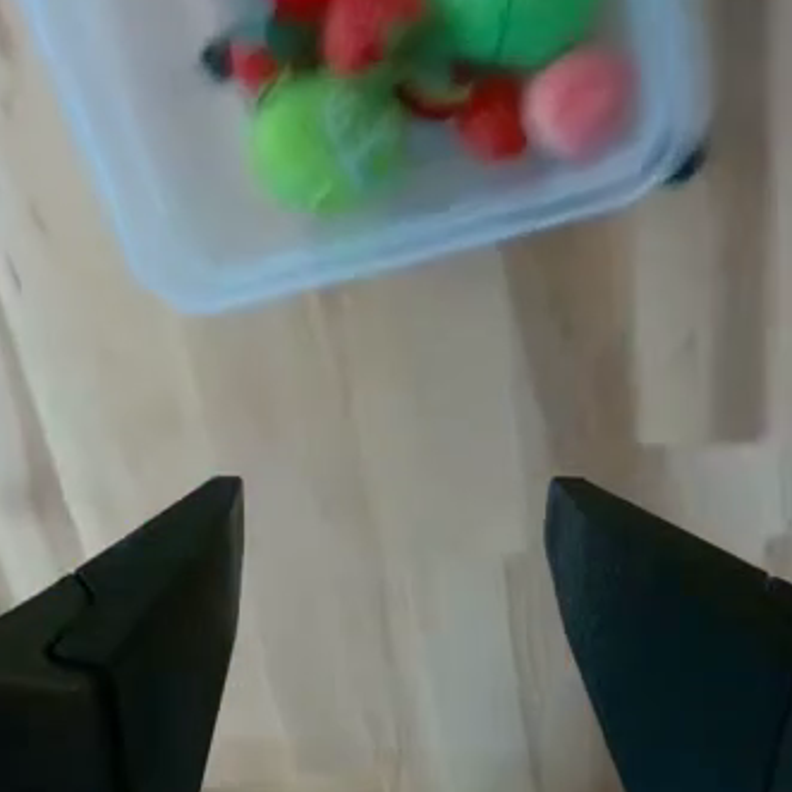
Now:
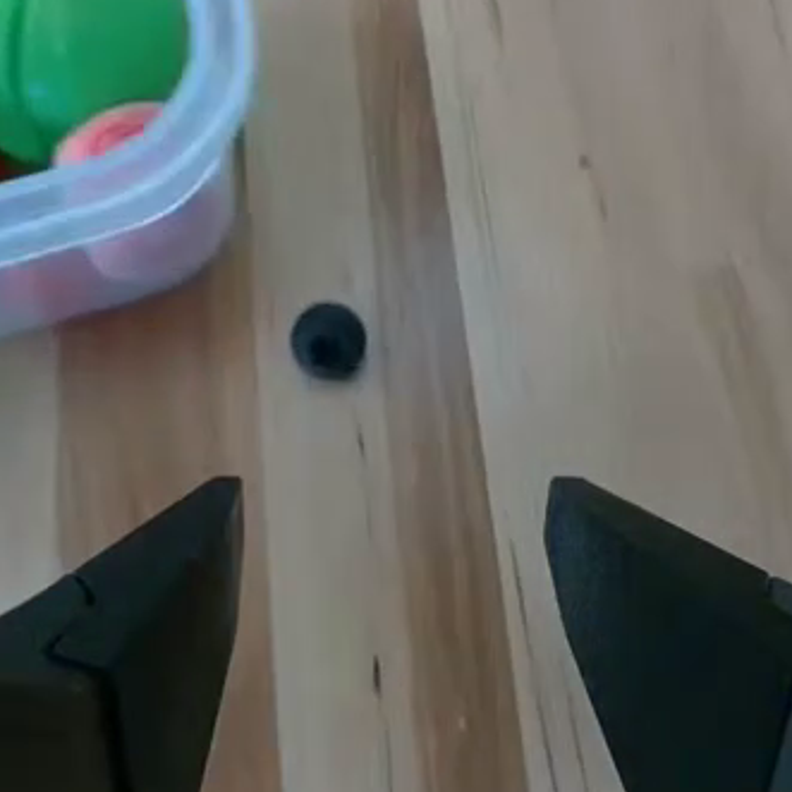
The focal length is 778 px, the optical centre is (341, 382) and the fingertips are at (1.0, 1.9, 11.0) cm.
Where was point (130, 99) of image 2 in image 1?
[579, 42]
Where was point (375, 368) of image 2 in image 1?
[708, 173]
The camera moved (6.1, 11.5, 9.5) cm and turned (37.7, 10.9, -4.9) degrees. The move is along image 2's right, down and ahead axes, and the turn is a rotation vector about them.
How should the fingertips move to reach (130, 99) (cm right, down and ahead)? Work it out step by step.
Same point in image 1: (579, 42)
Lens distortion: small
Without the rotation = (579, 42) rotated by (-37.7, -10.9, 4.9) degrees = (416, 594)
Shift in y = 594 - 99 = 495 px
Pixels from centre = 594 - 382 = 212 px
Depth = (focal length * move down - pixels from centre * move ahead) / shift = (778 * 11.5 - 212 * 9.5) / 495 = (8947 - 2014) / 495 = 6933 / 495 = 14.0 cm
Right of the camera = (x - centre x) * depth / focal length = (130 - 341) * 14.0 / 778 = -3.8 cm
Down from the camera = (y - centre y) * depth / focal length = (99 - 382) * 14.0 / 778 = -5.1 cm
Offset = (right, down, depth) - fingertips = (-3.8, -5.1, 14.0) - (1.0, 1.9, 11.0) = (-4.8, -7.0, 3.0) cm
Would closing now pinch that exact spot? no
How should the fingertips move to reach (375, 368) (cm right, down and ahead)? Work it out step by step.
Same point in image 1: (708, 173)
Lens distortion: small
Without the rotation = (708, 173) rotated by (-37.7, -10.9, 4.9) degrees = (545, 731)
Shift in y = 731 - 368 = 363 px
Pixels from centre = 731 - 382 = 349 px
Depth = (focal length * move down - pixels from centre * move ahead) / shift = (778 * 11.5 - 349 * 9.5) / 363 = (8947 - 3315.5) / 363 = 5631.5 / 363 = 15.5 cm
Right of the camera = (x - centre x) * depth / focal length = (375 - 341) * 15.5 / 778 = 0.7 cm
Down from the camera = (y - centre y) * depth / focal length = (368 - 382) * 15.5 / 778 = -0.3 cm
Offset = (right, down, depth) - fingertips = (0.7, -0.3, 15.5) - (1.0, 1.9, 11.0) = (-0.3, -2.2, 4.5) cm
Would closing now pinch that exact spot? no
